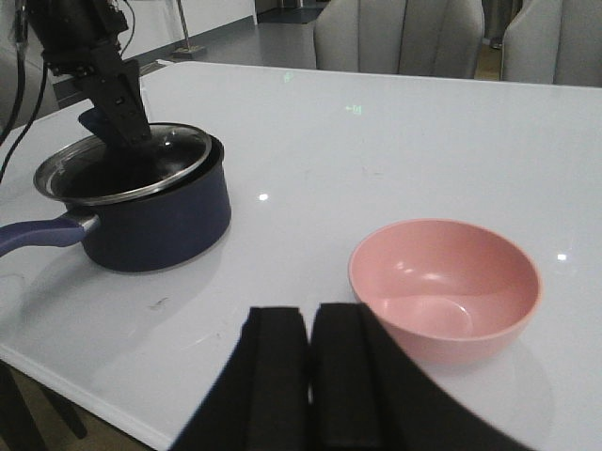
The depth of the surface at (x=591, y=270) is 42.0 cm.
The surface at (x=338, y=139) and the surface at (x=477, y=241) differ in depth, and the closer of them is the surface at (x=477, y=241).
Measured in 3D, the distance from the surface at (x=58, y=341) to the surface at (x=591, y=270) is 46.7 cm.
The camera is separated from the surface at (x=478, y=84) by 87.9 cm.
